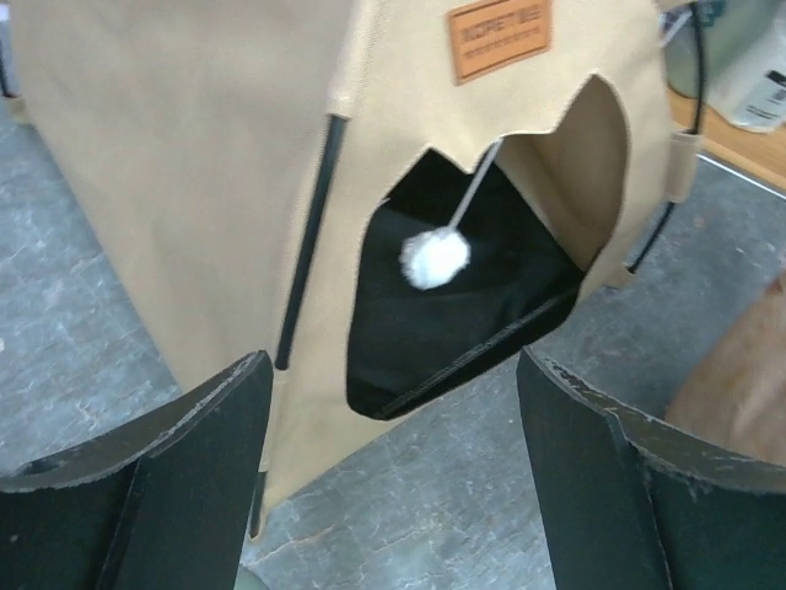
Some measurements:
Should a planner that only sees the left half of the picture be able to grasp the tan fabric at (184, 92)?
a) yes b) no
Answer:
a)
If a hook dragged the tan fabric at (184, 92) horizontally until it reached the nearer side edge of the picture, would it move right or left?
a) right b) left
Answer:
b)
